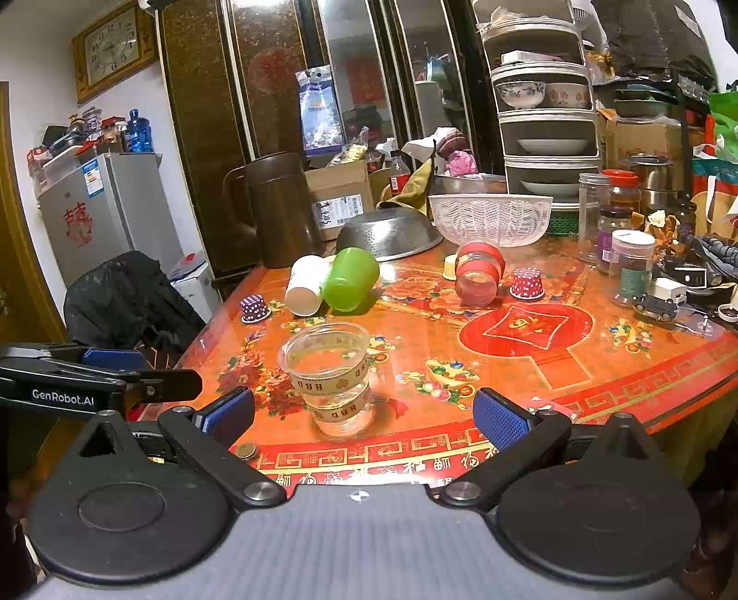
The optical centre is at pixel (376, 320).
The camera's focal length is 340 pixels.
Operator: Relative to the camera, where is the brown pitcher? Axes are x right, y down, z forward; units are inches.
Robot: (-7.3, -9.5, 28.3)
